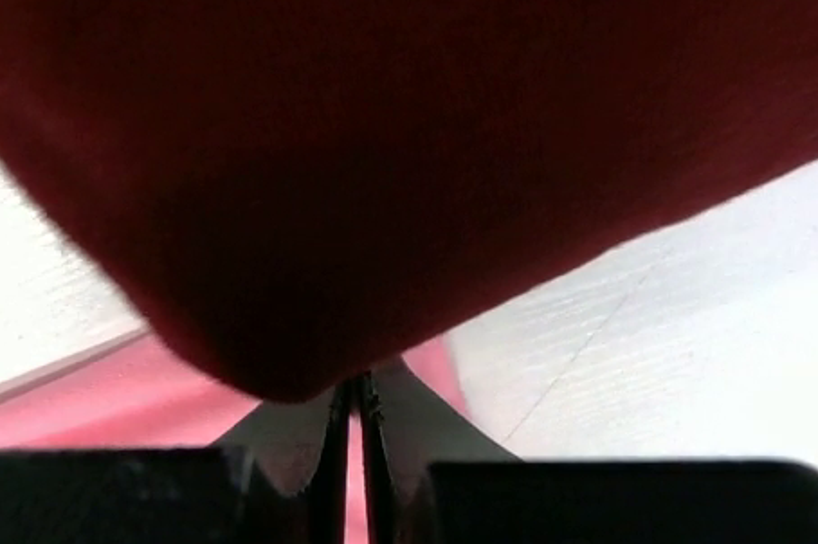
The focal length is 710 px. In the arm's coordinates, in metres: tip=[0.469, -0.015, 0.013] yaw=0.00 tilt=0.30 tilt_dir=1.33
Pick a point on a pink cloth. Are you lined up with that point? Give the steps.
Pink cloth: pixel (136, 397)
Spot straight below the gripper: (356, 308)
Gap right in the picture ≈ -0.051 m
Gap up in the picture ≈ -0.022 m
Picture right, in the arm's axes = (cos(yaw), sin(yaw)) = (cos(0.00), sin(0.00)) = (1.000, 0.000)
Picture up, in the arm's axes = (-sin(yaw), cos(yaw)) = (0.000, 1.000)
Move = gap right · picture right + gap up · picture up = -0.051 · (1.000, 0.000) + (-0.022) · (0.000, 1.000) = (-0.051, -0.022) m
New position = tip + move = (0.469, -0.015) + (-0.051, -0.022) = (0.418, -0.037) m
Distance to move = √((-0.051)² + (-0.022)²) = 0.056 m
Lined up (within 0.02 m)? 0.056 ≥ 0.02, so no
